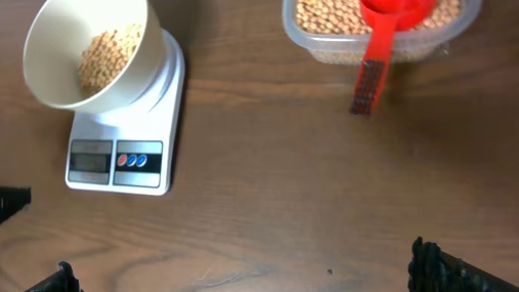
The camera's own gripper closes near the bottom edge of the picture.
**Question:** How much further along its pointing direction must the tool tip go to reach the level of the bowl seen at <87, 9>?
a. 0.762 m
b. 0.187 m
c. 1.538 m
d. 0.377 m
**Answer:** d. 0.377 m

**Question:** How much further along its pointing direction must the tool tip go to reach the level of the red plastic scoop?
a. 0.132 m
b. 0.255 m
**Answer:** b. 0.255 m

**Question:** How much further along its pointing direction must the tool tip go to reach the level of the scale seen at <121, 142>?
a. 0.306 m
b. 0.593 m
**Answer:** a. 0.306 m

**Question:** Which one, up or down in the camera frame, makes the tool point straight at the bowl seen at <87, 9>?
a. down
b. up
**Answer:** b. up

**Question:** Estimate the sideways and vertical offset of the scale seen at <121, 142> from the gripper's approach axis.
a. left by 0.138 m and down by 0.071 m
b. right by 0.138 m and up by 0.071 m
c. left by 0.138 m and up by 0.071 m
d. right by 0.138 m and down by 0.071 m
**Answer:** a. left by 0.138 m and down by 0.071 m

